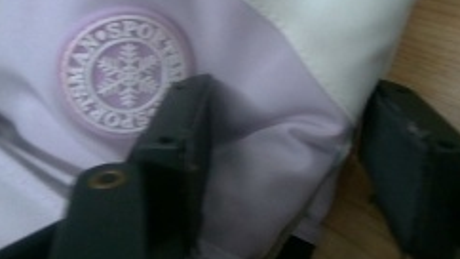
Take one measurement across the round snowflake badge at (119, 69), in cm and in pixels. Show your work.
Physical size ≈ 2.9 cm
Opposite edges: (81, 115), (159, 22)
Size in pixels = √((159 − 81)² + (115 − 22)²) = 121 px
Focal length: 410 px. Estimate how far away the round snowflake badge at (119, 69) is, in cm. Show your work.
Depth = focal length × physical size ÷ size in pixels = 410 × 2.9 ÷ 121 = 9.8 cm
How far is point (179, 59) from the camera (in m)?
0.097
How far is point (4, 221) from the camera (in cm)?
9.1
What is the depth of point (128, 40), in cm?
9.7
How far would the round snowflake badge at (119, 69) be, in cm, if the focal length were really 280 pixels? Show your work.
Depth = focal length × physical size ÷ size in pixels = 280 × 2.9 ÷ 121 = 6.7 cm
